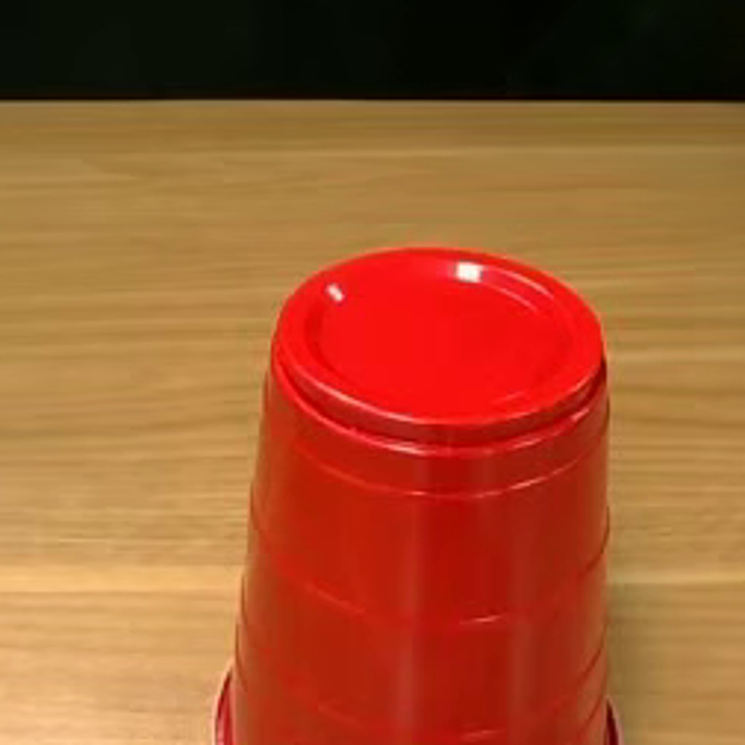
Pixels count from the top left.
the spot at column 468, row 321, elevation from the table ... 11 centimeters
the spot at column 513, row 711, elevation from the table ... 5 centimeters
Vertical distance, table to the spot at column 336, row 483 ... 10 centimeters
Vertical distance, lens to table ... 23 centimeters
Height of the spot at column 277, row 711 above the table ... 4 centimeters
